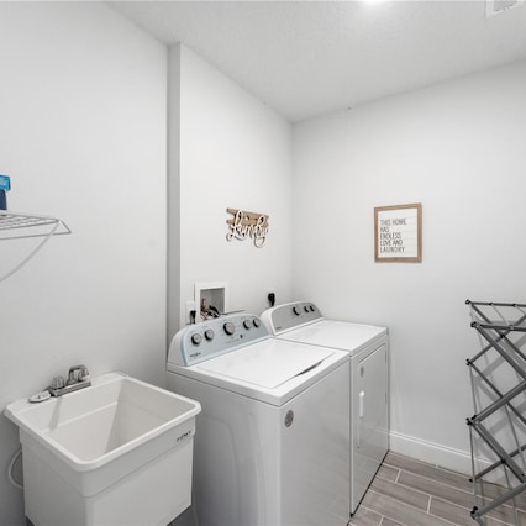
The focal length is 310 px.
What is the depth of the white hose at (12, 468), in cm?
117.8
